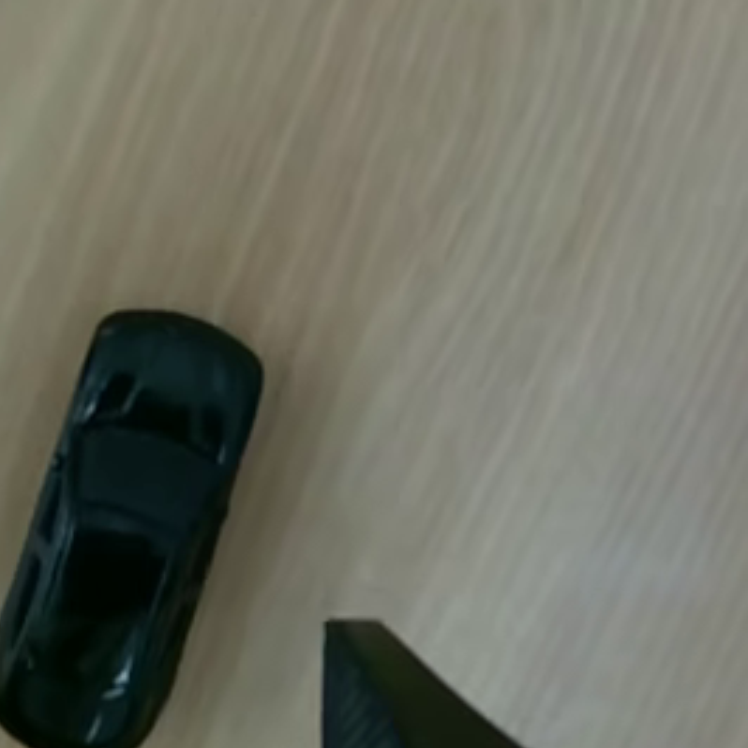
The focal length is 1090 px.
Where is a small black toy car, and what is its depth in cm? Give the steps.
Location: (99, 611)
Opposite edges: (37, 508), (205, 564)
Span in the image = sqrt((205 - 37)^2 + (564 - 508)^2) = 177 px
Real span ≈ 2.6 cm
Depth = focal length * real span / span in the image = 1090 * 2.6 / 177 = 16.0 cm
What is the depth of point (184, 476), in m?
0.16
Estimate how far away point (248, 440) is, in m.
0.18
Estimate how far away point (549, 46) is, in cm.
17.5
